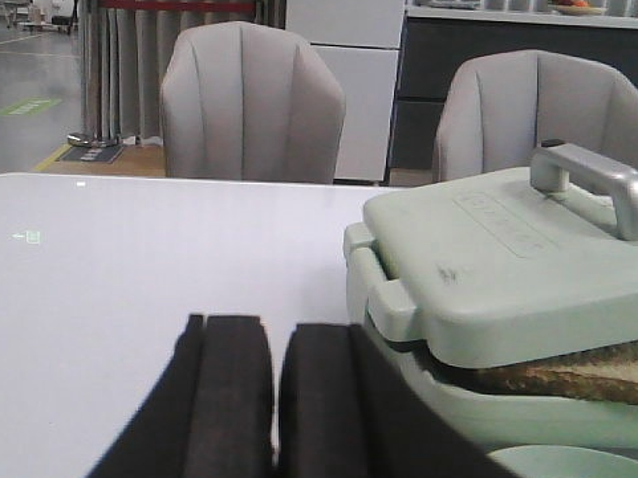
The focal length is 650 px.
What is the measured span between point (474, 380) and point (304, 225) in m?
0.408

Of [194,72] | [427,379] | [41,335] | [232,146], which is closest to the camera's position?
[427,379]

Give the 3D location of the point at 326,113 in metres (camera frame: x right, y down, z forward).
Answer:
(0.020, -0.322, 1.662)

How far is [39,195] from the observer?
2.601 feet

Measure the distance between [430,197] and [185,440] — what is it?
481 mm

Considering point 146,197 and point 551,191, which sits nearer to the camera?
point 551,191

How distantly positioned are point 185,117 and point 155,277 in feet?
3.399

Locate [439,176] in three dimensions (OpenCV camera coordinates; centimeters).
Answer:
(23.9, -12.4, 131.1)

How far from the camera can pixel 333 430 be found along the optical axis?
0.297 ft

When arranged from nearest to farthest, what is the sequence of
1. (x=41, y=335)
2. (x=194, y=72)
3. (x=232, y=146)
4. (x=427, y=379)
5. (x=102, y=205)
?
(x=427, y=379) < (x=41, y=335) < (x=102, y=205) < (x=194, y=72) < (x=232, y=146)

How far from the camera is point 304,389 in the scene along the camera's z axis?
3.87 inches

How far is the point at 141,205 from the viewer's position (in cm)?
78.4

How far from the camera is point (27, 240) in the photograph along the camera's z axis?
66.1 centimetres

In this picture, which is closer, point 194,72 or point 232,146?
point 194,72

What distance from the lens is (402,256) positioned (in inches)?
17.79

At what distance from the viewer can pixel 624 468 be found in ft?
1.268

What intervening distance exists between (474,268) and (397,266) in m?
0.059

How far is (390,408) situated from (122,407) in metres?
0.372

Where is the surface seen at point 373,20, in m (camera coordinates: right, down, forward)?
(0.256, -1.035, 3.083)

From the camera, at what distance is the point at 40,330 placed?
50.2cm

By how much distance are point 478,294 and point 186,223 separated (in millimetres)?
438

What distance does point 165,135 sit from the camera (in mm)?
1565

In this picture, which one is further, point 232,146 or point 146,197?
point 232,146
